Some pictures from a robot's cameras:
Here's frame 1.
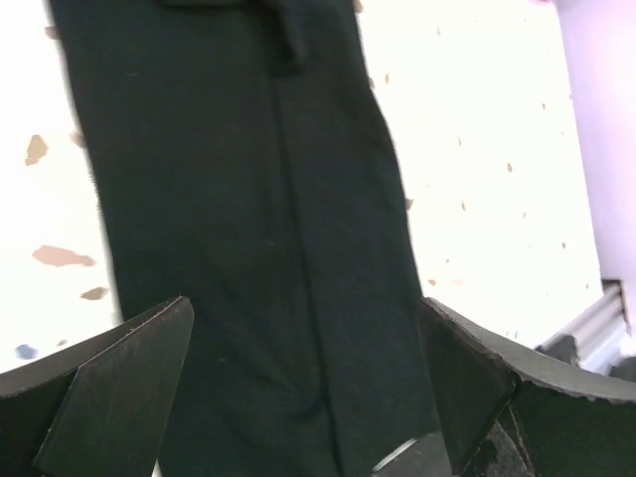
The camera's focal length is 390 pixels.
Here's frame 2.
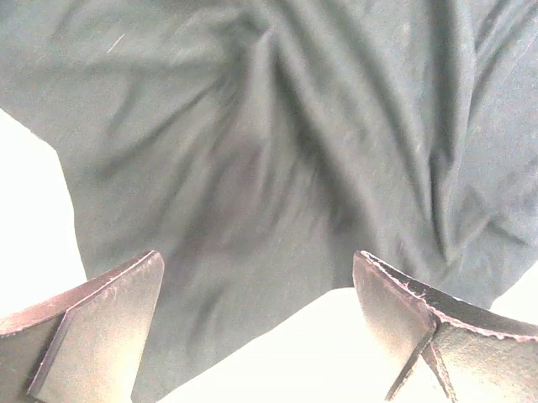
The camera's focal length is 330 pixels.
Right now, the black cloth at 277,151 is 0.110m from the gripper tips.
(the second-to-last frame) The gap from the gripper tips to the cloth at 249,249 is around 0.132m.
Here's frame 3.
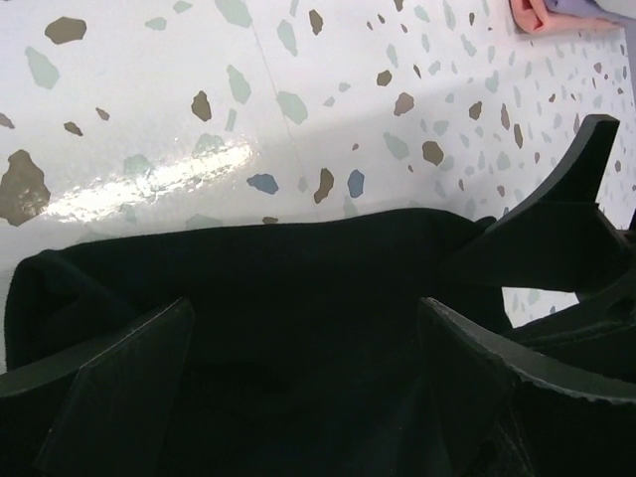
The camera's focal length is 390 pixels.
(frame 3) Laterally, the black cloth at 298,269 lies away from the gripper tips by 0.004m left.
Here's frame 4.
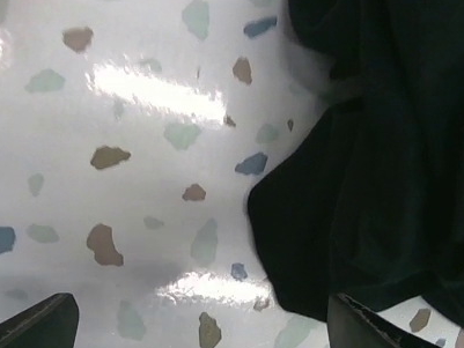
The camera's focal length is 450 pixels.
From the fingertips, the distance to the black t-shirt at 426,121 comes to 0.088m.
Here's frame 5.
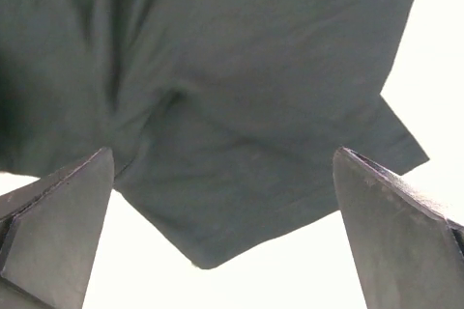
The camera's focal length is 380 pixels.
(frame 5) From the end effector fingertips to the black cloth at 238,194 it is 0.116m.
